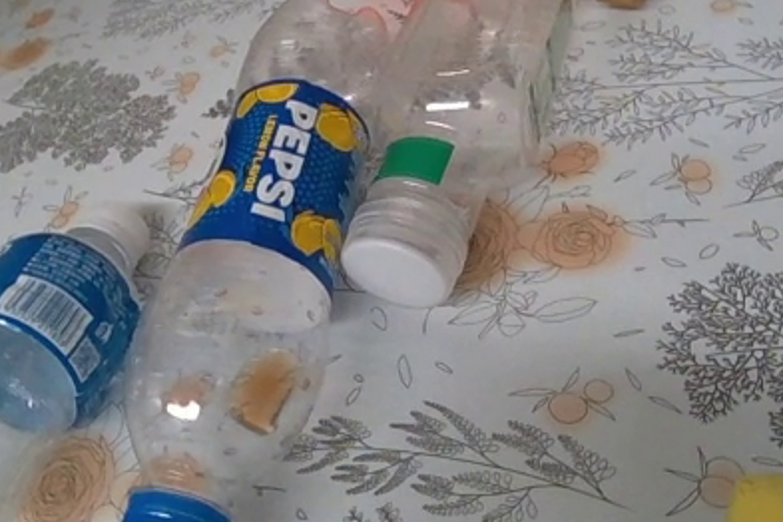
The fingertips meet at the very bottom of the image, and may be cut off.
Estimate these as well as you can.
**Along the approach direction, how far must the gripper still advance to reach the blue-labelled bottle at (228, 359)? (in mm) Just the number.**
116

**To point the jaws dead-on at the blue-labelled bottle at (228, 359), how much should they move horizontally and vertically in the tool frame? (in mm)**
29 to the left, 58 down

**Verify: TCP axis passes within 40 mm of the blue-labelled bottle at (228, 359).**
No

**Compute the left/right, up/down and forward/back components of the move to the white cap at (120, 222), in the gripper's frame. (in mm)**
86 to the left, 66 down, 226 forward

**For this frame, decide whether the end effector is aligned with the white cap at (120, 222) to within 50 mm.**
No

